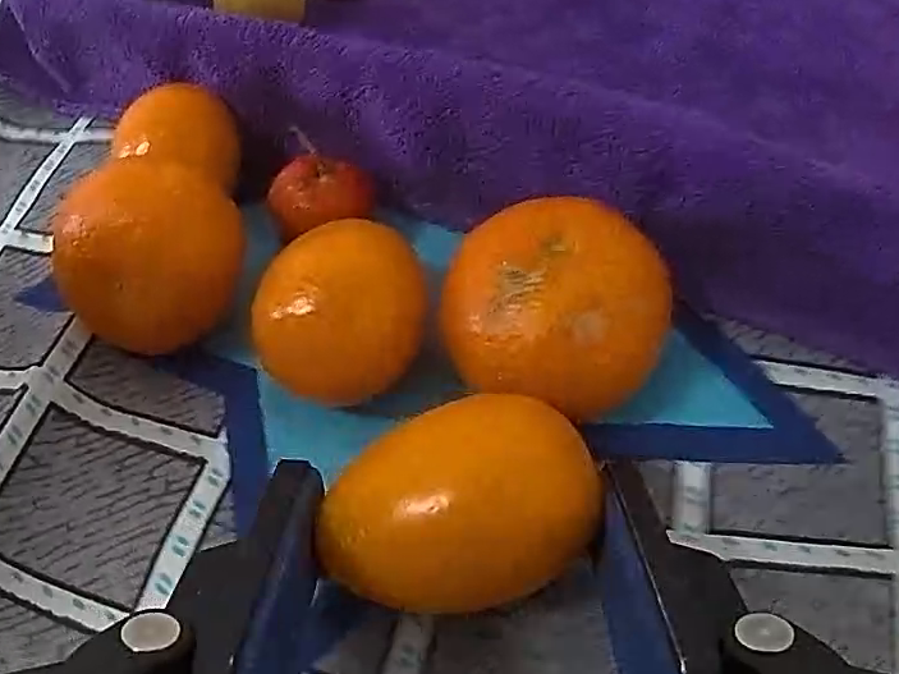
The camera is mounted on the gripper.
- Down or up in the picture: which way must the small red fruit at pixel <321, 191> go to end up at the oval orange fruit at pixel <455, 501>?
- Down.
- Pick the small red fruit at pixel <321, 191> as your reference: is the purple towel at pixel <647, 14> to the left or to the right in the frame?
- Right.
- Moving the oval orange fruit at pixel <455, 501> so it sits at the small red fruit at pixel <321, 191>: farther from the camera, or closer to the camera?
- Farther.
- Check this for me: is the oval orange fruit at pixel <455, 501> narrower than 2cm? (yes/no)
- No.
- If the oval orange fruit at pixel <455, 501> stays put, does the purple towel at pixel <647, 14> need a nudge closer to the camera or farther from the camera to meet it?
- Closer.
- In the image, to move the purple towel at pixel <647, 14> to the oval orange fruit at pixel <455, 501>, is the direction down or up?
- Down.
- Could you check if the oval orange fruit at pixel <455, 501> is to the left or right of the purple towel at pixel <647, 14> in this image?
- Left.
